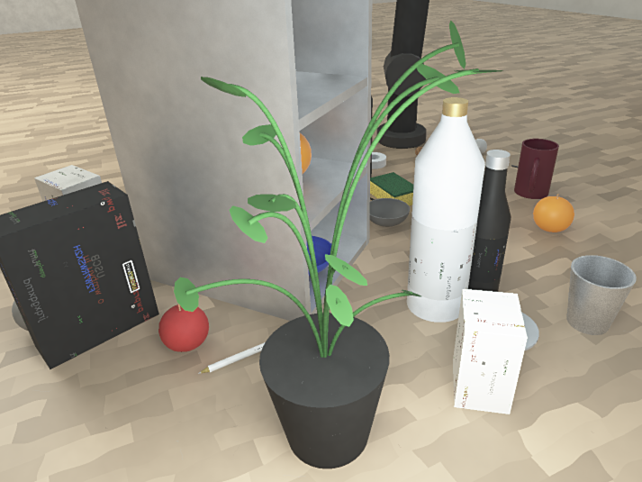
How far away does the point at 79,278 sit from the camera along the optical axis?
2.120ft

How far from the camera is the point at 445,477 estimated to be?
0.510 metres

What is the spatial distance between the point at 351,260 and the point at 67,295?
0.430m

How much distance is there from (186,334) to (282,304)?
0.141 meters

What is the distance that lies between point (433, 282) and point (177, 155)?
39.0 cm

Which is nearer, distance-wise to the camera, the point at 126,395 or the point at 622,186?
the point at 126,395

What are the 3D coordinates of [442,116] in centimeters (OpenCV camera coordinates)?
(14.9, -15.2, 59.5)

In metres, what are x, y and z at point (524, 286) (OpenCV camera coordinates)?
(0.325, 0.072, 0.777)

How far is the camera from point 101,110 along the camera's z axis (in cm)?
172.6

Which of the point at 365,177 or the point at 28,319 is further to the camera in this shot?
the point at 365,177

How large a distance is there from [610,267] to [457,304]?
216 millimetres

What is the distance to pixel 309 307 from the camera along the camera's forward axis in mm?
710

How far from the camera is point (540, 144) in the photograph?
40.65 inches

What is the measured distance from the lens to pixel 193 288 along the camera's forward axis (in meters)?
0.379

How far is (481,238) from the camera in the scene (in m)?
0.687

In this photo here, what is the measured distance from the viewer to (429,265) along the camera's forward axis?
0.668 m
